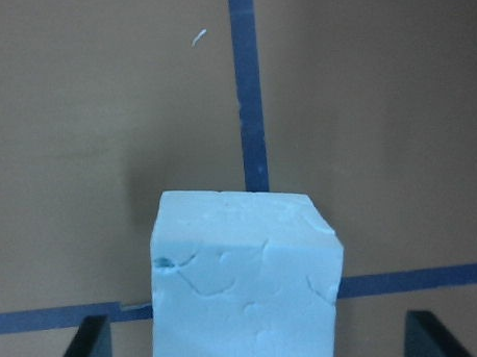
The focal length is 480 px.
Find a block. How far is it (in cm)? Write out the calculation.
Position in the image: (248, 262)
Endpoints: (152, 294), (335, 296)
Span in the image = √((335 - 152)² + (296 - 294)²) = 183 px
Physical span ≈ 5.6 cm
Distance from the camera = focal length × physical span / span in the image = 480 × 5.6 / 183 = 14.7 cm
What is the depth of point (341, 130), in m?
0.200
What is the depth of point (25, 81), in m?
0.193
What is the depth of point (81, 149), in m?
0.199
